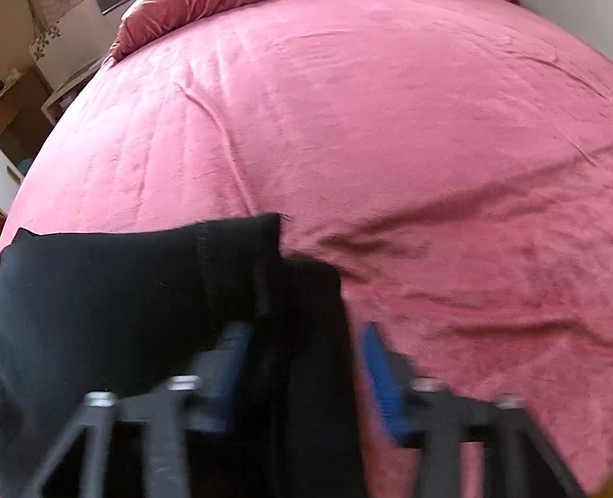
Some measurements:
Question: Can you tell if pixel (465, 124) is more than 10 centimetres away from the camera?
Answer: Yes

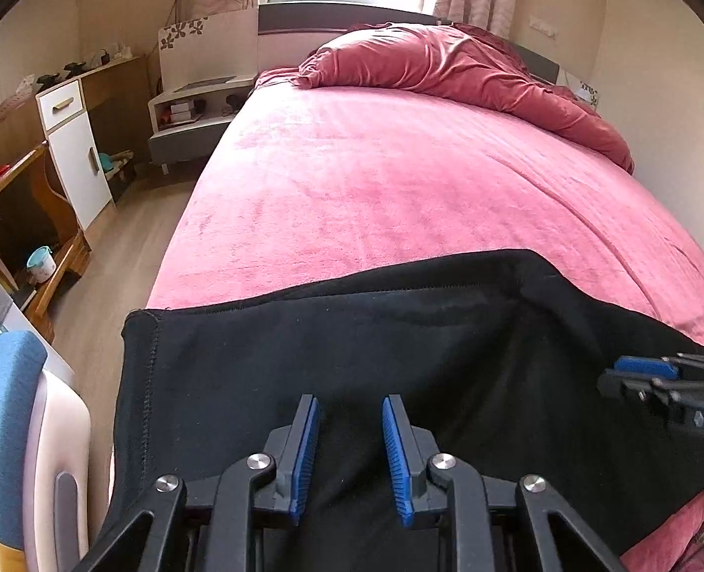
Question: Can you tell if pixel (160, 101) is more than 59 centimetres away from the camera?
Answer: Yes

